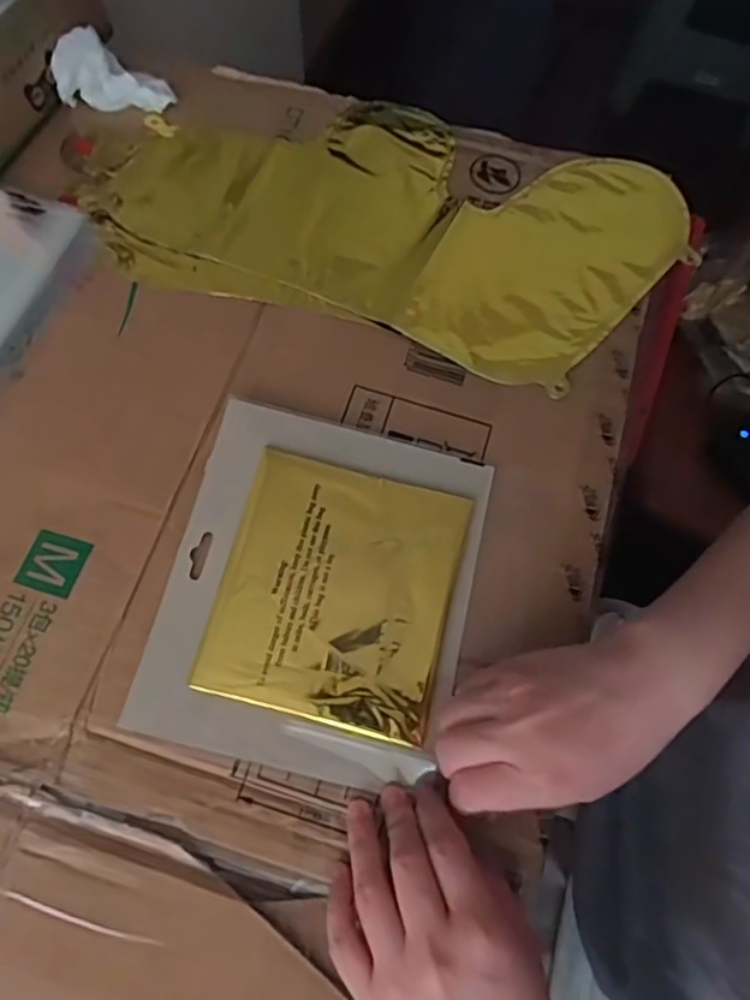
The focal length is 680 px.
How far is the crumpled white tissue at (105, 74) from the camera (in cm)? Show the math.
Opposite edges: (59, 38), (162, 113)
Physical span ≈ 9.4 cm
Span in the image = √((162 − 59)² + (113 − 38)²) = 127 px
Distance = focal length × physical span / span in the image = 680 × 9.4 / 127 = 50.3 cm
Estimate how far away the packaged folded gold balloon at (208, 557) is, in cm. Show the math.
Opposite edges: (354, 430), (269, 768)
Physical span ≈ 19.4 cm
Span in the image = √((354 − 269)² + (768 − 430)²) = 349 px
Distance = focal length × physical span / span in the image = 680 × 19.4 / 349 = 37.8 cm
